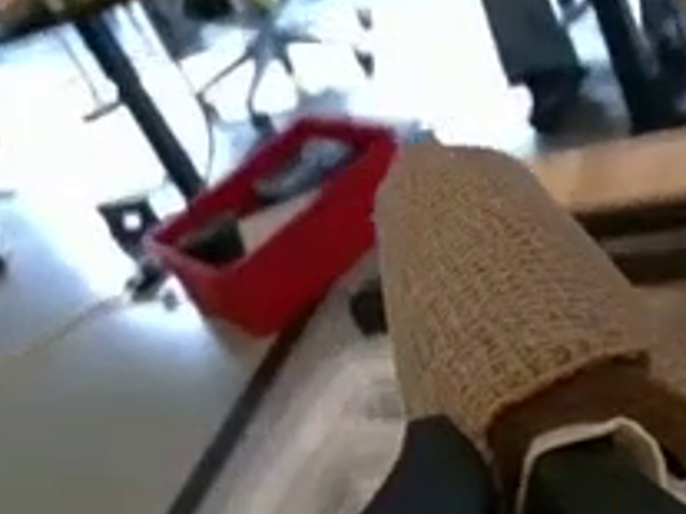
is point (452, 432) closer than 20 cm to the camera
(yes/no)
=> Yes.
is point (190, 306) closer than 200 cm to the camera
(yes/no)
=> No.
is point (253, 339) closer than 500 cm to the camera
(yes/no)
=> Yes.
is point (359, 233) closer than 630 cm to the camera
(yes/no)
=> Yes.
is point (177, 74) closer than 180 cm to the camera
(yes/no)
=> No.
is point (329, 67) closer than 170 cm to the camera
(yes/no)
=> No.
